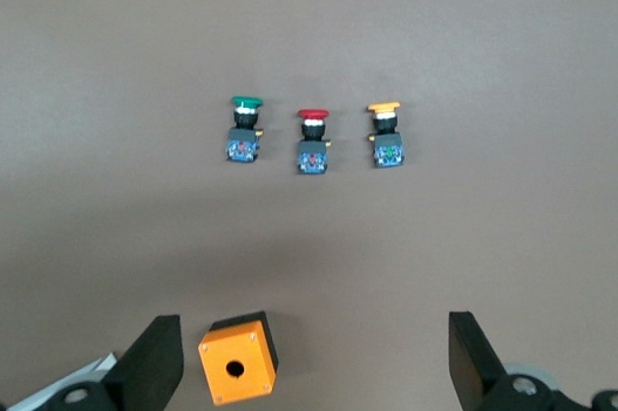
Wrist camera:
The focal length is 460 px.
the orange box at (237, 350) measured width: 8.6 centimeters
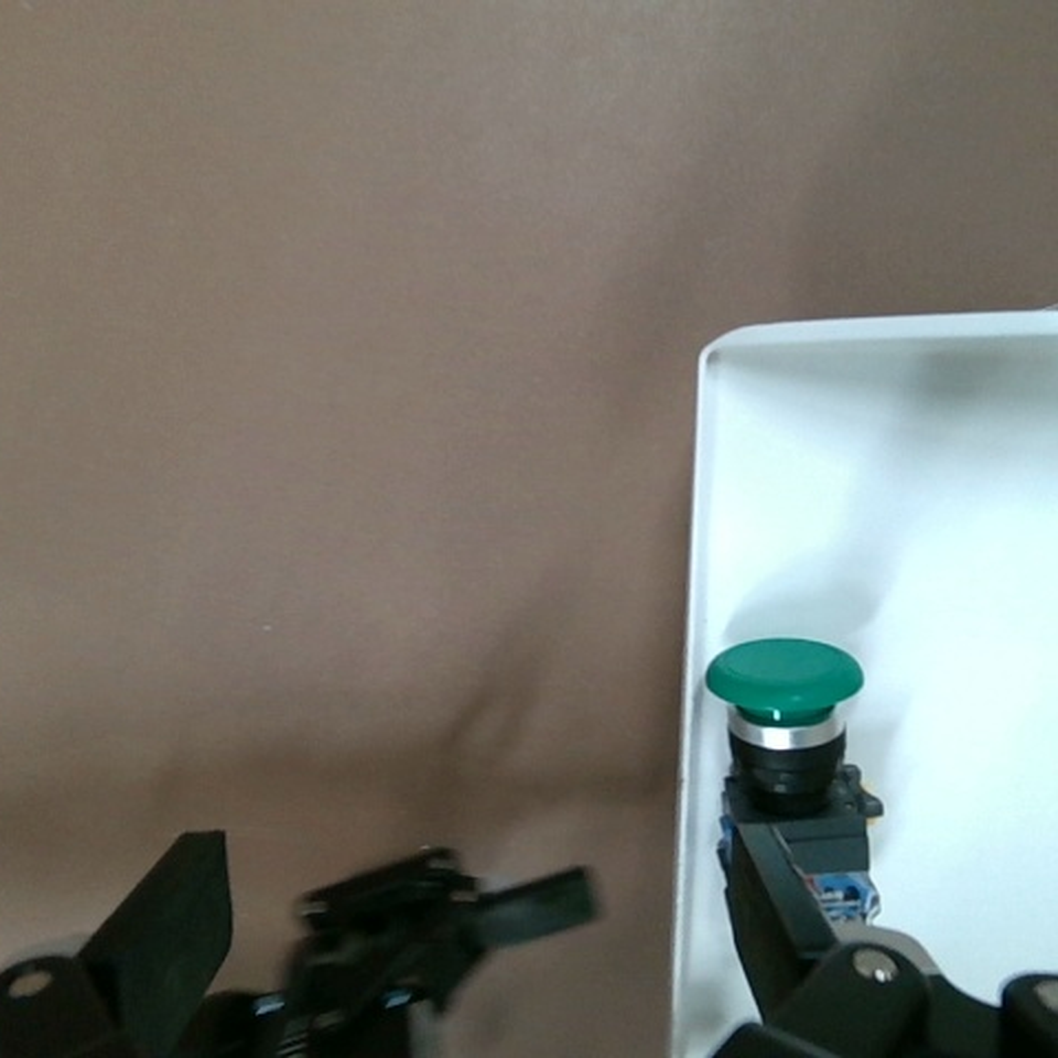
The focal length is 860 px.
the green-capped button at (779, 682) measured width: 3.7 centimeters
